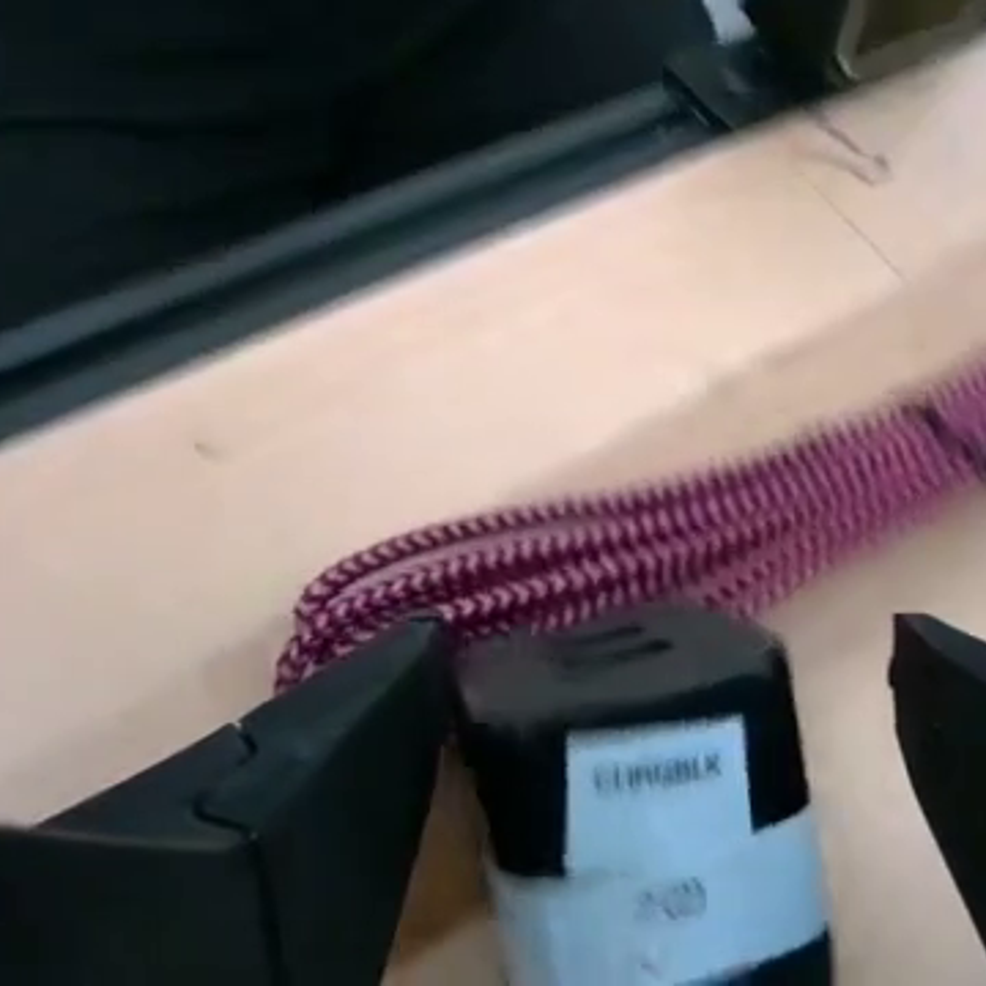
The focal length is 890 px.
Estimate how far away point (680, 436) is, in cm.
14.3
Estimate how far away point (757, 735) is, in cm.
8.7
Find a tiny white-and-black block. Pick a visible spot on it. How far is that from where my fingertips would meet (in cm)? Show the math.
Where the fingertips would meet: at (663, 648), depth ≈ 10.9 cm
Tiny white-and-black block: at (645, 781), depth ≈ 8.4 cm
Forward = object depth - fingertip depth = 8.4 - 10.9 = -2.5 cm
Right of the fingertips ≈ -0.4 cm
Down from the fingertips ≈ 0.8 cm
Straight-line distance = sqrt(forward^2 + right^2 + down^2) = sqrt((-2.5)^2 + (-0.4)^2 + 0.8^2) = 2.7 cm
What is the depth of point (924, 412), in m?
0.142
